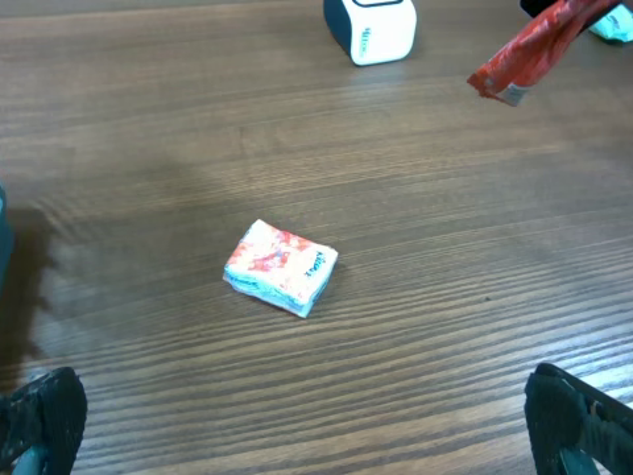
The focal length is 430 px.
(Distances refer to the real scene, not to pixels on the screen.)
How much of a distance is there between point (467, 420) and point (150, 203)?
30.4cm

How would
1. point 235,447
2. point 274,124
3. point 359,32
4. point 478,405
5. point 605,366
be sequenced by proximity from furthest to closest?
point 359,32 > point 274,124 > point 605,366 > point 478,405 > point 235,447

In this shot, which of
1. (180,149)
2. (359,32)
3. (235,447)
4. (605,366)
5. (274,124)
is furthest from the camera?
(359,32)

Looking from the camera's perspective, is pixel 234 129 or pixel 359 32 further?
pixel 359 32

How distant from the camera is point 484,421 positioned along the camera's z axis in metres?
0.29

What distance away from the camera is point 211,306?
0.32m

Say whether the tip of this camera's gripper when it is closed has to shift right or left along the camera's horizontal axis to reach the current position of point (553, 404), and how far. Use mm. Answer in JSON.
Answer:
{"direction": "right", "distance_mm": 49}

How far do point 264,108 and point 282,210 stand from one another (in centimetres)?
14.8

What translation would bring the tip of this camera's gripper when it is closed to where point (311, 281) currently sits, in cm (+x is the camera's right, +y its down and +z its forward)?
(0.0, -0.2, 21.2)

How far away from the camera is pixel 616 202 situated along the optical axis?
0.42 meters

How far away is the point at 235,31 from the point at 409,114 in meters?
0.27

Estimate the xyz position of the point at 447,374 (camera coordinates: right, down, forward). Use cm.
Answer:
(9.3, 9.7, 30.5)

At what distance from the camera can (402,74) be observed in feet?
1.75

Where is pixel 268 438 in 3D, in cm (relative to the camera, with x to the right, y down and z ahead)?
(-3.1, 12.7, 26.9)

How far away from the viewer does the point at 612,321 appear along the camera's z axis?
13.48 inches

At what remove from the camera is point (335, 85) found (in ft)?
1.67

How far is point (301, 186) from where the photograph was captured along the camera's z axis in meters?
0.40

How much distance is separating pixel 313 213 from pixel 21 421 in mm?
322

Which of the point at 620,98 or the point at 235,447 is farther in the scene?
the point at 620,98

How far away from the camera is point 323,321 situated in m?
0.32

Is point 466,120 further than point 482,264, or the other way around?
point 466,120

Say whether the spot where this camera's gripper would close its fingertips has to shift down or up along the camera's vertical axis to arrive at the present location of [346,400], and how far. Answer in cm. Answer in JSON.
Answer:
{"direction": "down", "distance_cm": 7.5}

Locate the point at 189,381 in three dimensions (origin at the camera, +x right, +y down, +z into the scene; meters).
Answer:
(-0.086, 0.097, 0.286)

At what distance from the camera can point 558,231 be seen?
1.299 feet

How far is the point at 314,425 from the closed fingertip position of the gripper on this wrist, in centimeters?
20.1

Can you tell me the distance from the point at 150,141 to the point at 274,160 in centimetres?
12.6

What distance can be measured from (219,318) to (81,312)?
102mm
